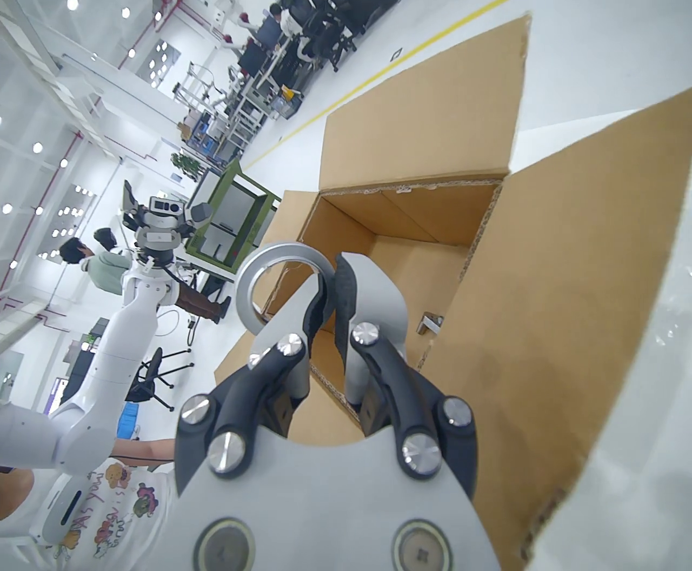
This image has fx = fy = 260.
(1) Does point column 203, row 181 appear deeper in the image than point column 123, row 356?
Solution: Yep.
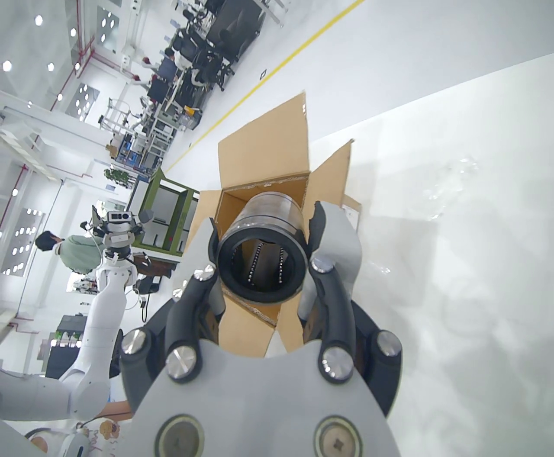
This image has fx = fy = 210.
(2) Does point column 85, row 202 appear deeper in the image than point column 344, row 86?
Solution: Yep.
